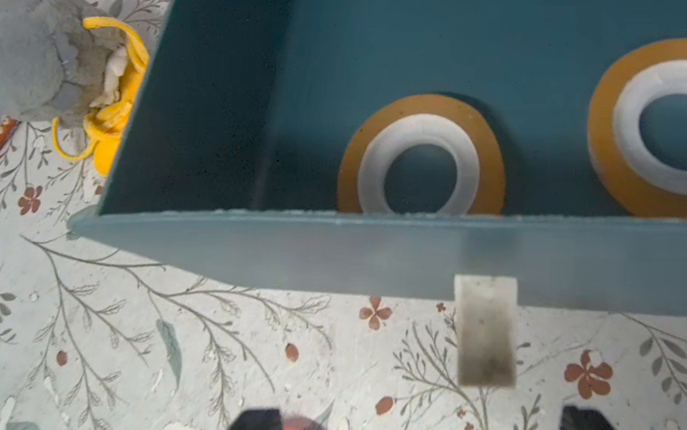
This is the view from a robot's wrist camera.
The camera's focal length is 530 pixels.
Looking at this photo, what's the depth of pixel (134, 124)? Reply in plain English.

The picture puts pixel (134, 124) at a depth of 15.1 cm.

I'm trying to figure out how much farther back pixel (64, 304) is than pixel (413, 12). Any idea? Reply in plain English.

Pixel (64, 304) sits deeper in the scene than pixel (413, 12), by 14.0 cm.

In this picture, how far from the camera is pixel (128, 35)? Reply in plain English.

The range from the camera to pixel (128, 35) is 33.7 cm.

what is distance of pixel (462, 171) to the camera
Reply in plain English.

Relative to the camera, pixel (462, 171) sits at a depth of 16.0 cm.

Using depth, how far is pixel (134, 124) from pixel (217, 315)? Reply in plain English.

From pixel (134, 124) to pixel (217, 315) it is 14.8 cm.

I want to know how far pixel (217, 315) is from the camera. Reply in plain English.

In this image, the depth of pixel (217, 315) is roughly 28.2 cm.

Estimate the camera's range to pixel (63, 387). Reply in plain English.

The range from the camera to pixel (63, 387) is 30.3 cm.

